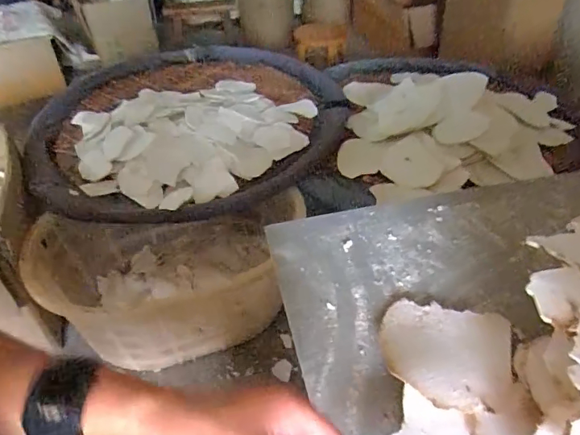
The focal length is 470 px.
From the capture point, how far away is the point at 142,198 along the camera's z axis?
1127mm

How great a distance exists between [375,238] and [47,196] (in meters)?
0.960

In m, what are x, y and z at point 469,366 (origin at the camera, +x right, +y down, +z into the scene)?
(0.153, 0.127, 0.398)

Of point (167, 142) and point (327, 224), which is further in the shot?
point (167, 142)

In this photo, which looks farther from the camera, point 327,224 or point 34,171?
point 34,171

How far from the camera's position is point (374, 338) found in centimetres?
44.5

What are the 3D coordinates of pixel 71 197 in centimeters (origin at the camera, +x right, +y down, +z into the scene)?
(-53.7, -4.8, 114.5)

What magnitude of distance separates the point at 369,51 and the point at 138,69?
1.081 meters

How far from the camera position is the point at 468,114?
108.2 centimetres

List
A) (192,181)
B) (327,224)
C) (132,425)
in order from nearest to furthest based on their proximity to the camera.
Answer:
(132,425) < (327,224) < (192,181)

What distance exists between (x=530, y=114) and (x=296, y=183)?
65.8 centimetres

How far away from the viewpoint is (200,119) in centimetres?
125.9

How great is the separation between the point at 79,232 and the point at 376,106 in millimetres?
804

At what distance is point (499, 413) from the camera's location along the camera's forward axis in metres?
0.366

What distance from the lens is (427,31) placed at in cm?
210.3

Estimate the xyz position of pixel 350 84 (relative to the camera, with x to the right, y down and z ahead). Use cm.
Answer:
(19.8, -43.3, 151.6)

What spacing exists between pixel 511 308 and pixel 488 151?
2.233 ft

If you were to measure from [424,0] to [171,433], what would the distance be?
2.077 m

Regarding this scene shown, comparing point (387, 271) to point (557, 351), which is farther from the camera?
point (387, 271)

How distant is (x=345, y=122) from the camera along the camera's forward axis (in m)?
1.284

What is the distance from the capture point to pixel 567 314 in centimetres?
33.0

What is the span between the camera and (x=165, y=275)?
1193mm

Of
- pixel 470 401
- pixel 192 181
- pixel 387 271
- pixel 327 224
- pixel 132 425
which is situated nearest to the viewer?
pixel 132 425
